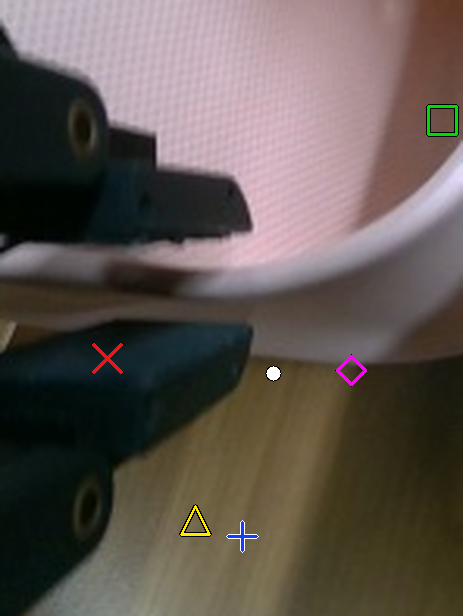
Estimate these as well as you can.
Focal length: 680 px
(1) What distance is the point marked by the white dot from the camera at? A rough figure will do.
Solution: The point marked by the white dot appears at a camera distance of 17 cm.
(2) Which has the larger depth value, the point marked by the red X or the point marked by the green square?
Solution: Of the point marked by the red X and the point marked by the green square, the one farther from the camera is the point marked by the green square.
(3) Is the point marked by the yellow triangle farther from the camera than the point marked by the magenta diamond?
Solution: No.
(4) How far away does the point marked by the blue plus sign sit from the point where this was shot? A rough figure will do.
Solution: Measured from the camera, the point marked by the blue plus sign is 16 cm away.
